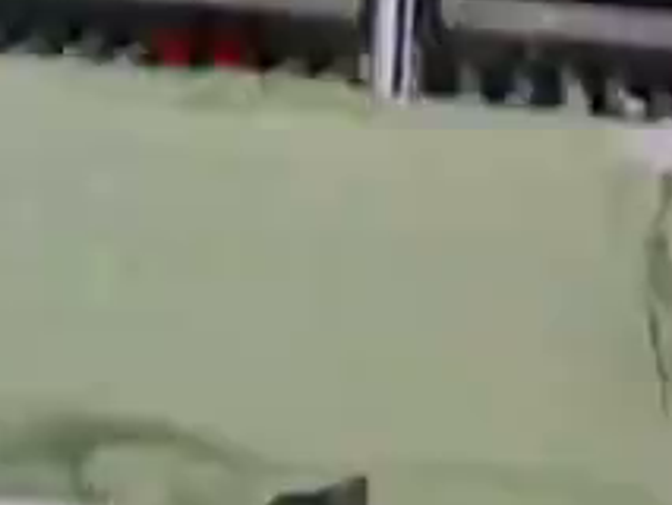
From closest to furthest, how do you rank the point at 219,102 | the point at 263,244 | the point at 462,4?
1. the point at 263,244
2. the point at 219,102
3. the point at 462,4

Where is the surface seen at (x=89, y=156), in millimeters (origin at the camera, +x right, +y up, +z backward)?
(-111, 44, -523)

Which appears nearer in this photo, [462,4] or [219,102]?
[219,102]

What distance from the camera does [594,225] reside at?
473 mm

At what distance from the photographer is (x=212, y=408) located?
1.126ft

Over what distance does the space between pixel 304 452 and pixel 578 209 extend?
21.9 centimetres

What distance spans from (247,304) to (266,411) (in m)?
0.070

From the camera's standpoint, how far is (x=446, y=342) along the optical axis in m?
0.383

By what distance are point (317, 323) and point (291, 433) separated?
0.224 ft

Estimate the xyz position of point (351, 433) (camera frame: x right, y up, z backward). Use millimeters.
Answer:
(6, -57, -333)

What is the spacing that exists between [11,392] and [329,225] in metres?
0.161

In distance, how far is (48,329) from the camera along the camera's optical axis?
0.387 metres

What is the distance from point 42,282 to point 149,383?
0.273 feet

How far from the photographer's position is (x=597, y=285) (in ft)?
1.386

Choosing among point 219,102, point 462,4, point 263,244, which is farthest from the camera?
point 462,4

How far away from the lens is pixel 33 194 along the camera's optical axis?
485mm

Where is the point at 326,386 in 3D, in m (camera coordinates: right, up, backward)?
(-0.002, -0.045, -0.357)

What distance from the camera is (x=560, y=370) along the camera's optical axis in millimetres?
366

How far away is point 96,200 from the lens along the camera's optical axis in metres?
0.480

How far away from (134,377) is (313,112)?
0.857 ft

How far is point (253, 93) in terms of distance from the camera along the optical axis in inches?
23.97
